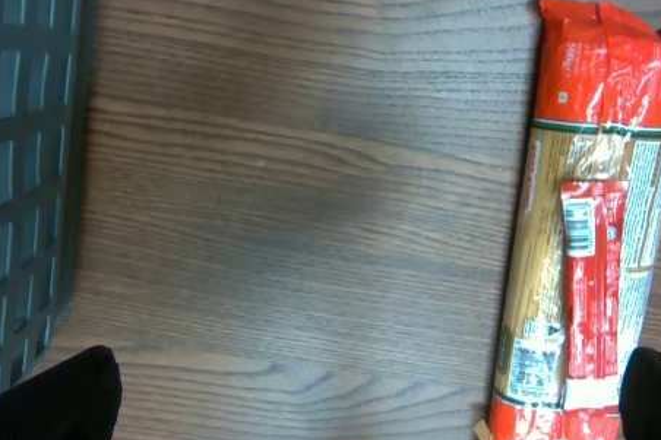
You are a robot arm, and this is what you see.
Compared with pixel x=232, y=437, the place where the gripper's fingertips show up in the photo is higher.
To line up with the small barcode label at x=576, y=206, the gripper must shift right.
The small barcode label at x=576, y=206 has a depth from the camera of 25.7 centimeters.
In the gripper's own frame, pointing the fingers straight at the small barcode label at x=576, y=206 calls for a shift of 11.6 centimeters to the right and 4.1 centimeters down.
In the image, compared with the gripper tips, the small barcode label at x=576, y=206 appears higher.
